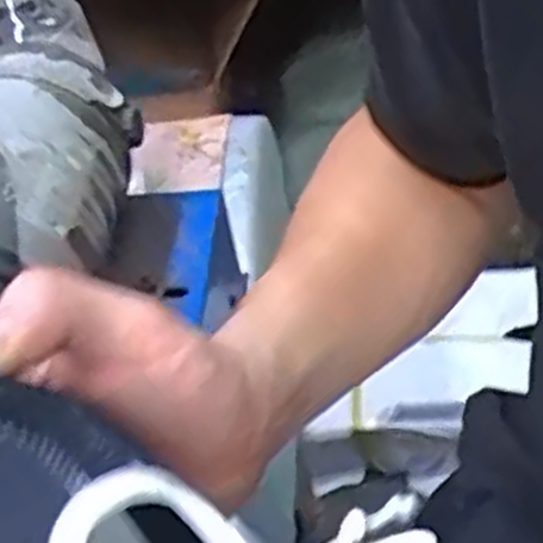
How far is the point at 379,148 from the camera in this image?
0.459 metres

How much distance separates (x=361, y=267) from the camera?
40.1 cm

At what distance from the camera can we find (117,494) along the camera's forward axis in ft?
0.756

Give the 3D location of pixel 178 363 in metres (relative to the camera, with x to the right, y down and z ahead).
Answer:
(-0.028, 0.029, 0.291)

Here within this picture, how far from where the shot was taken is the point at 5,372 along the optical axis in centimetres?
25.6

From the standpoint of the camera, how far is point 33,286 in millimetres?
273

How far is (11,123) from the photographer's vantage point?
0.417 metres

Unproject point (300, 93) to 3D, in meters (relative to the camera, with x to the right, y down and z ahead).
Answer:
(0.048, -0.274, 1.445)

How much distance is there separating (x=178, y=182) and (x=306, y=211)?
0.246 metres

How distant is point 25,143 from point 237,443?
17.0 cm

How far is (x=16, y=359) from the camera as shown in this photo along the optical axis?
0.846ft

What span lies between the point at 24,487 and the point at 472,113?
0.703ft

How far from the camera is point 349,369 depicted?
1.280 feet

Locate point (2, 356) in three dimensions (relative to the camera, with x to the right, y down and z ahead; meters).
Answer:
(-0.070, 0.023, 0.256)

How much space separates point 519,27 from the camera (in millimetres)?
284
